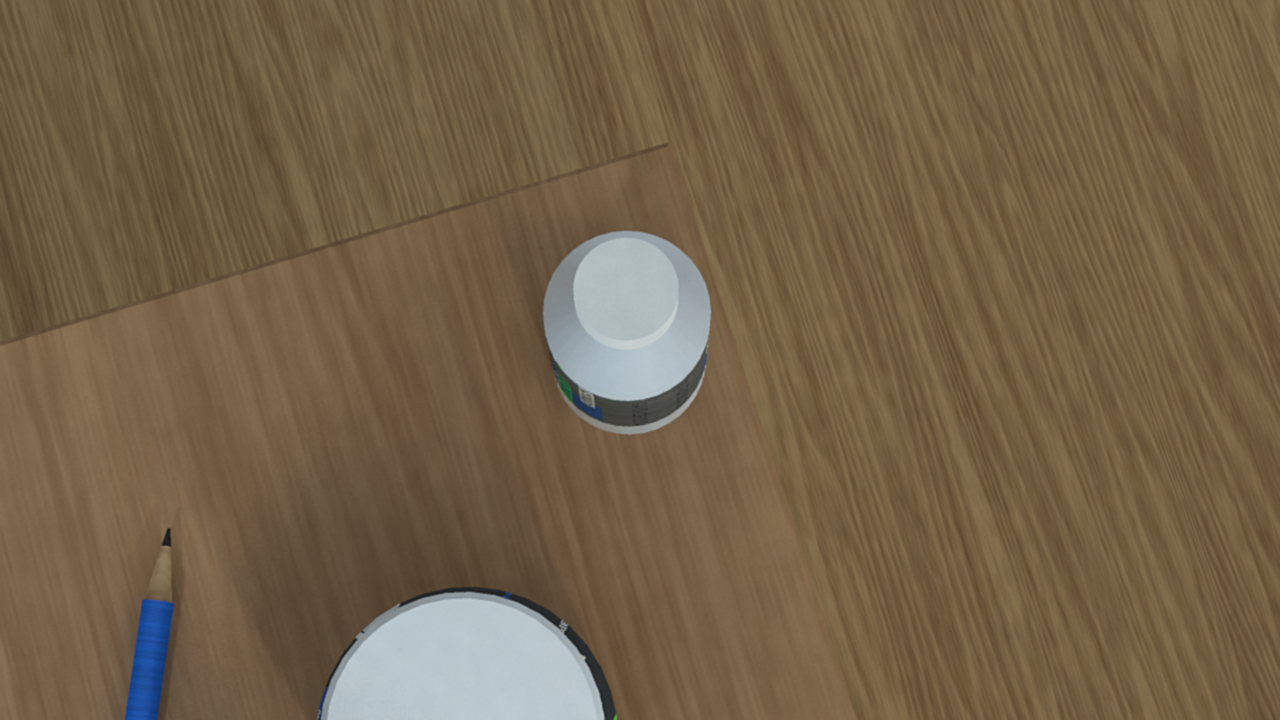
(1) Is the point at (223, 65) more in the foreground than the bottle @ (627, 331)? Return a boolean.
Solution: false
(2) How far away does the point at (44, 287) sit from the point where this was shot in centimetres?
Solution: roughly 167.0 centimetres
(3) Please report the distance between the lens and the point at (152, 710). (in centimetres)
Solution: roughly 78.9 centimetres
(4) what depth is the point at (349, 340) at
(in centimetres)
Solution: roughly 82.0 centimetres
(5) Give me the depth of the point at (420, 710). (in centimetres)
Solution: roughly 70.1 centimetres
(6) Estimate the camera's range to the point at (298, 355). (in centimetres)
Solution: roughly 81.9 centimetres
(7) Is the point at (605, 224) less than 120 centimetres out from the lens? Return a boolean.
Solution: true
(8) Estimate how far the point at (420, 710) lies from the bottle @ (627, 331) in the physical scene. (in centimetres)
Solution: roughly 12.1 centimetres
